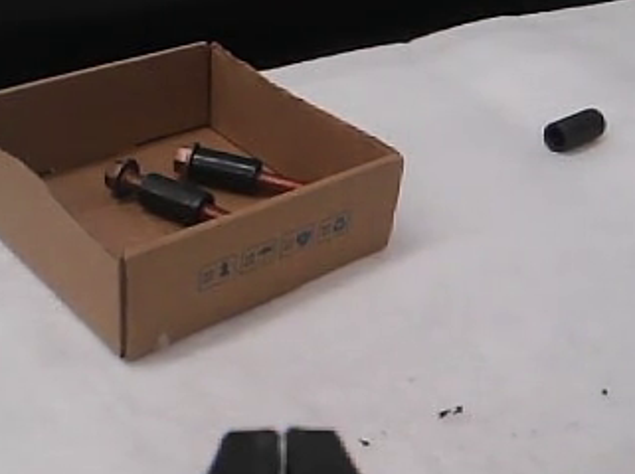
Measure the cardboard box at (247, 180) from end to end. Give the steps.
True size ≈ 17.6 cm
Edges: (3, 240), (386, 146)
Apparent size = sqrt((386 - 3)^2 + (240 - 146)^2) = 394 px
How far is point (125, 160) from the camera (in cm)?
46.9
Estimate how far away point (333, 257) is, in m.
0.43
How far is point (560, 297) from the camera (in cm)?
43.6
